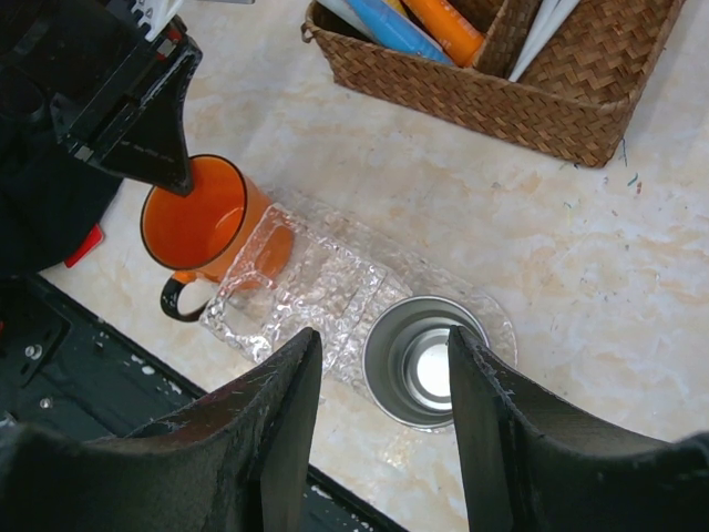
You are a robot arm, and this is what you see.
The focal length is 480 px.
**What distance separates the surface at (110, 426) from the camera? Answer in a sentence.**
I'd say 430 millimeters.

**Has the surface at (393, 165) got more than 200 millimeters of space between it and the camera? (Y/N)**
Y.

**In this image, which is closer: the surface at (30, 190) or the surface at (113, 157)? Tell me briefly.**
Closer: the surface at (113, 157)

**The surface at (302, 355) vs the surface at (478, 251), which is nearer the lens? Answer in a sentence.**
The surface at (302, 355) is closer.

